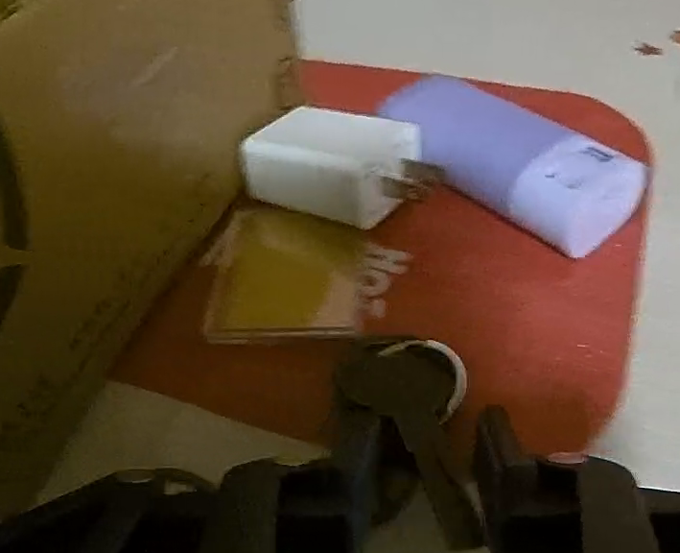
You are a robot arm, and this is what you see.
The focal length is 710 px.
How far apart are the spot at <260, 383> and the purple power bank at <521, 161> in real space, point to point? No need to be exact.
103 mm
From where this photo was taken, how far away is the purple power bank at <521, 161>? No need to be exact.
214 mm
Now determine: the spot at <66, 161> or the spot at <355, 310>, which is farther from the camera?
the spot at <355, 310>
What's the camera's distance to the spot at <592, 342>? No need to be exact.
189 mm
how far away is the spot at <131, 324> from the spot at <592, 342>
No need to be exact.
130 mm
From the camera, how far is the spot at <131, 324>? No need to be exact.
202 mm
